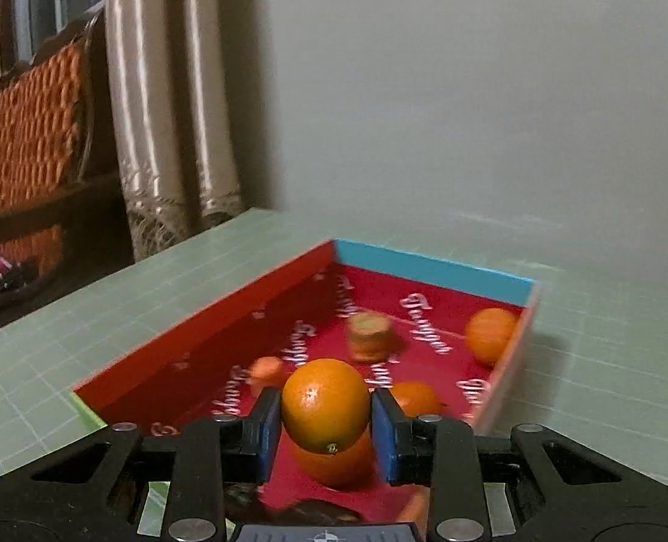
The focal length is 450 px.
Operator: Tell me which of the red tray at (x=204, y=337) and the surface at (x=266, y=442) sits nearer to the lens.
Robot: the surface at (x=266, y=442)
Operator: Looking at this photo, is the surface at (x=411, y=408) farther from the camera than the surface at (x=117, y=480)? Return a boolean.
Robot: true
Operator: How much farther off is the surface at (x=379, y=34) than the surface at (x=37, y=446) (cm)? Roughly is fine.
Robot: approx. 28 centimeters
Operator: Quick one: the surface at (x=532, y=232) or the surface at (x=204, y=130), which is farther out from the camera?
Robot: the surface at (x=204, y=130)
Operator: I want to know how far the surface at (x=37, y=446) is from the surface at (x=266, y=442). Use cm. Roughly is fine.
Robot: approx. 23 centimeters
Operator: Next, the distance between the surface at (x=379, y=34) and the red tray at (x=204, y=337). Use cm. Roughly is fine.
Robot: approx. 43 centimeters
